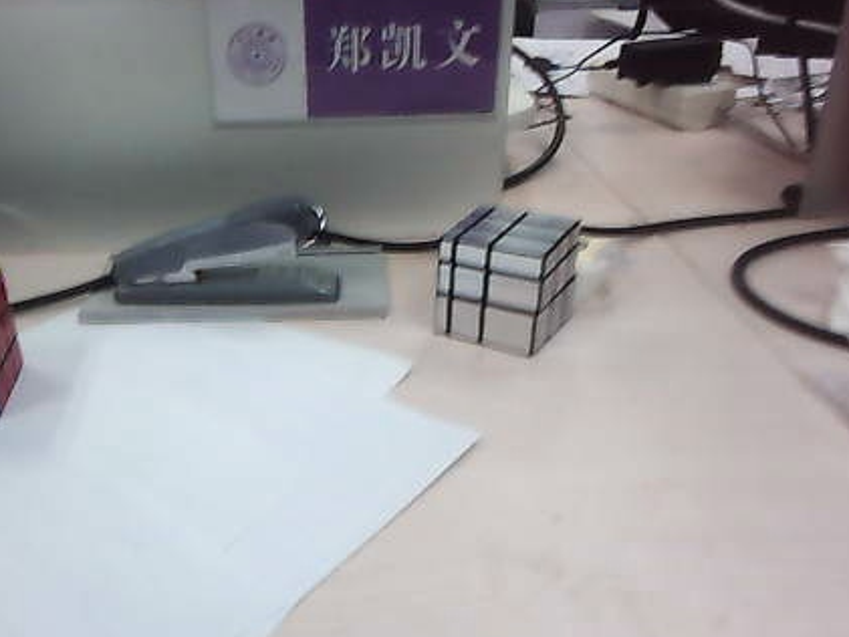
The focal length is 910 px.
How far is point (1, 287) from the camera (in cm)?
46.3
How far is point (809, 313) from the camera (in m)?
0.51
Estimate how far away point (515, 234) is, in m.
0.48
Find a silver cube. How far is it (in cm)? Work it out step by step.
Location: (509, 277)
Edge pixels: (435, 268), (574, 291)
Size in the image = sqrt((574 - 435)^2 + (291 - 268)^2) = 141 px
Physical size: about 7.7 cm
Depth = focal length * physical size / size in the image = 910 * 7.7 / 141 = 49.7 cm
